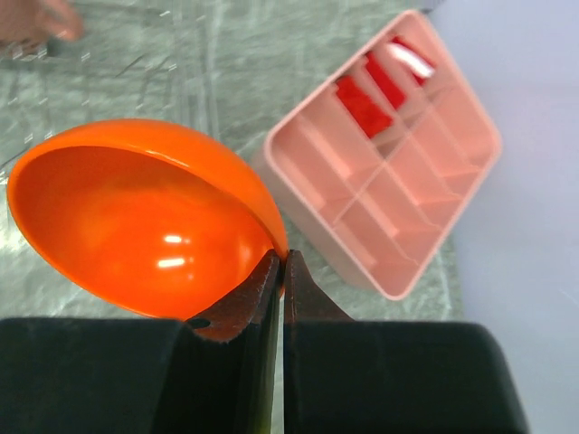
the camera and the surface at (168,142) less than 7.4 cm apart?
Answer:
no
For this image, determine the depth of the surface at (462,27). Give it in centimeters. Roughly is fine. Reply in plain English.
Answer:
It's 56 cm away.
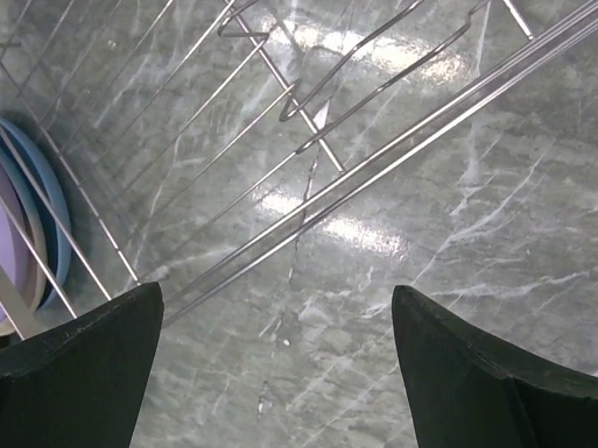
the camera and the surface at (435,171) less than 13 cm apart?
Answer:
no
For this image, determine the depth of the surface at (486,257). Give it in centimeters. Roughly is fine. Reply in plain English.
Answer:
It's 26 cm away.
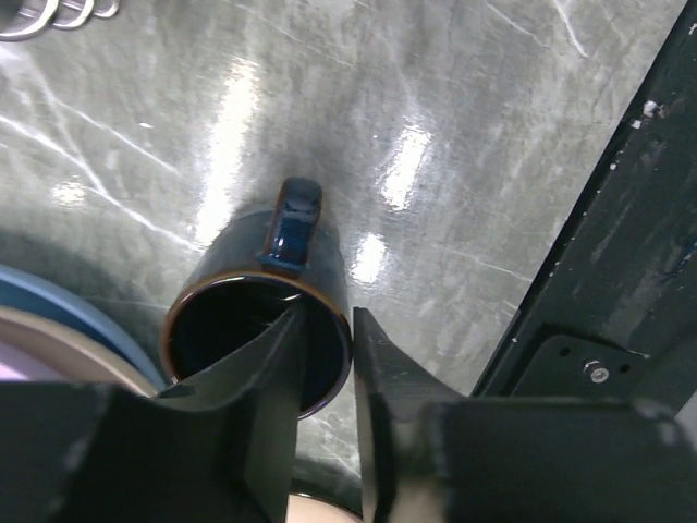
the camera and the surface at (489,128) less than 50 cm apart?
Answer:
yes
For this image, determine the depth of the surface at (276,463). Give it in centimeters. Roughly is fine. Reply in plain English.
Answer:
It's 9 cm away.
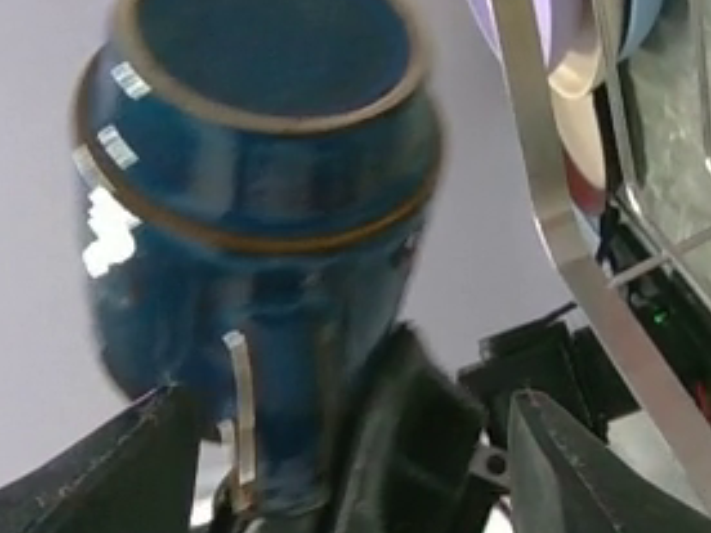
the camera and the surface at (336,168) less than 9 cm apart?
Answer:
no
For this image, determine the depth of the surface at (318,287). Give it in centimeters. Roughly is fine. Reply in plain English.
Answer:
It's 17 cm away.
